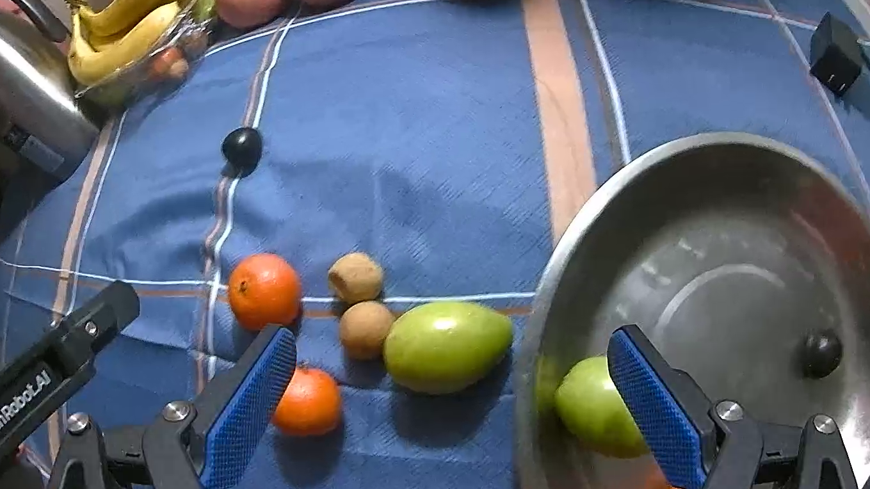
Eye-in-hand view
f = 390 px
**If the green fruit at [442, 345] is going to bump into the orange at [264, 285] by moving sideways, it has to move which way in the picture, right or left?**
Left.

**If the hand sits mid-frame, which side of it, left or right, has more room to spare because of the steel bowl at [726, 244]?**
Left.

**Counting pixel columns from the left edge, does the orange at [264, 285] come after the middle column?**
No.

